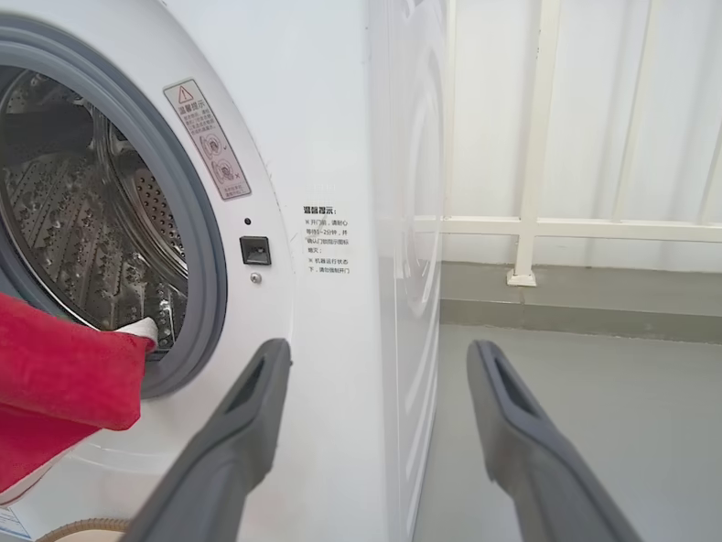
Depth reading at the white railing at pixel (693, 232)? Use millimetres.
1072

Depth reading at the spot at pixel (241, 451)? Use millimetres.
73

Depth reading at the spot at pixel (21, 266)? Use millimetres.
509

